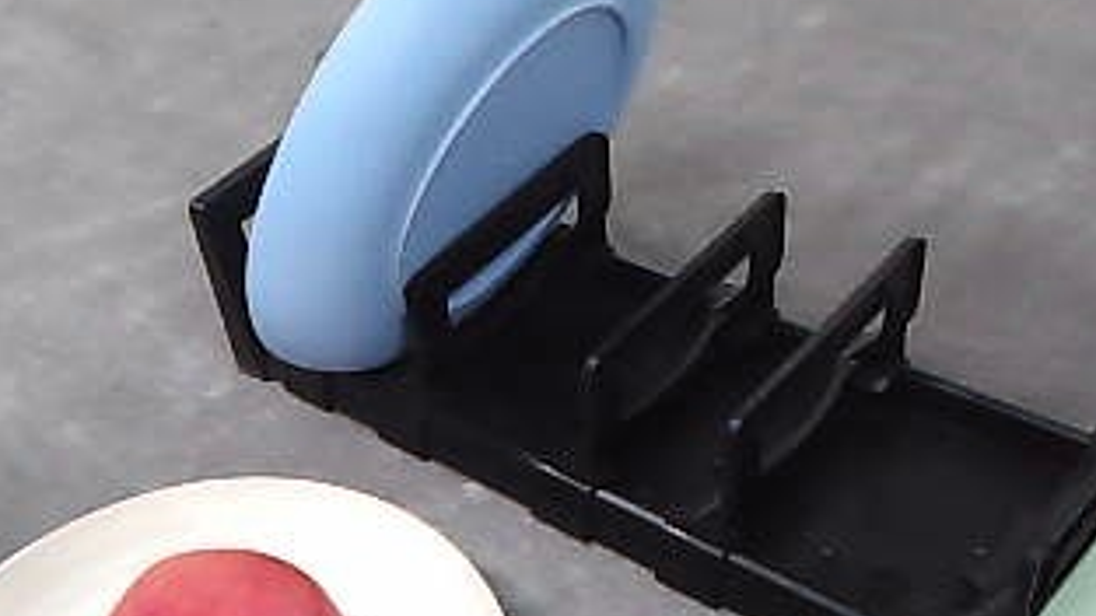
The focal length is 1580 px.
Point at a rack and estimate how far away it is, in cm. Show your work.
Position in the image: (821, 488)
Edge pixels: (721, 608), (911, 238)
Span in pixels = √((911 - 721)² + (608 - 238)²) = 416 px
Real span ≈ 13.2 cm
Distance = focal length · real span / span in pixels = 1580 · 13.2 / 416 = 50.1 cm
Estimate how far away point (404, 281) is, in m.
0.519
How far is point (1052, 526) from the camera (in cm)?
44.6
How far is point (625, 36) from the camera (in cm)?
53.6
